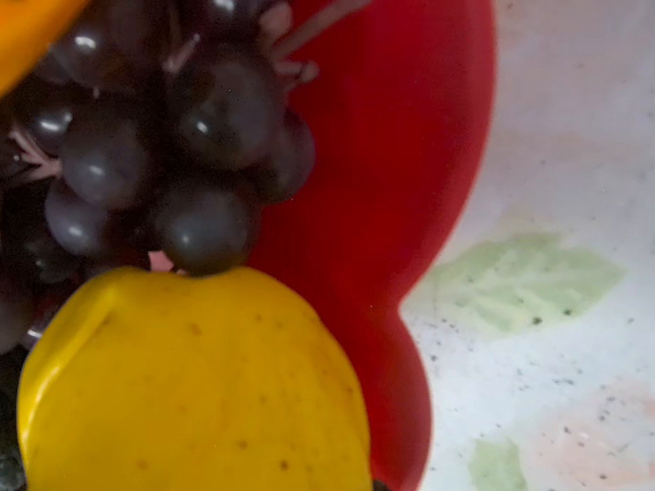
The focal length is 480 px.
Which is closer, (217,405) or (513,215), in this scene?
(217,405)

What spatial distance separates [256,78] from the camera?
0.07m

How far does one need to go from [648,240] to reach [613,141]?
0.03 m

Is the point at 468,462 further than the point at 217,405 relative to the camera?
Yes

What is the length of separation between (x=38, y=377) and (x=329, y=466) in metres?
0.05

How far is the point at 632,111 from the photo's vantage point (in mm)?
134

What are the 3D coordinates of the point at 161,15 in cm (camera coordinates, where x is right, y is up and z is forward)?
(-2.4, 3.2, 6.6)

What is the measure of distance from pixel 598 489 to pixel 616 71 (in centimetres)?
11.9

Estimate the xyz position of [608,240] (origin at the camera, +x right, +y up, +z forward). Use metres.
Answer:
(0.068, 0.001, 0.146)

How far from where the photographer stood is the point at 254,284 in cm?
8.1

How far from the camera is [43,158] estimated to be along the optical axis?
0.291 ft

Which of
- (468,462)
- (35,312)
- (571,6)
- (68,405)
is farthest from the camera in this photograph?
(468,462)

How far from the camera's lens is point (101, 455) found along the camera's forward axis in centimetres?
6.5

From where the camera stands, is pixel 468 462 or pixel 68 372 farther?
pixel 468 462

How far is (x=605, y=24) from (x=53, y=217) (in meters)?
0.13

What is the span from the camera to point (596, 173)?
0.14 meters

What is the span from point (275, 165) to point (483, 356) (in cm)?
10.1

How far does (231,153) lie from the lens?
7.3 centimetres

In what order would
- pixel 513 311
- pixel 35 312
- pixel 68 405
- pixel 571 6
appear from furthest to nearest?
pixel 513 311 → pixel 571 6 → pixel 35 312 → pixel 68 405

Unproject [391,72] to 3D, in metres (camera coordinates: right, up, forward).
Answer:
(0.009, 0.026, 0.083)

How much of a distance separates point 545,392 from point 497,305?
3.2cm

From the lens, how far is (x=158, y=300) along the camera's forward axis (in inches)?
2.90

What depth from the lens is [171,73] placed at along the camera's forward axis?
74 millimetres
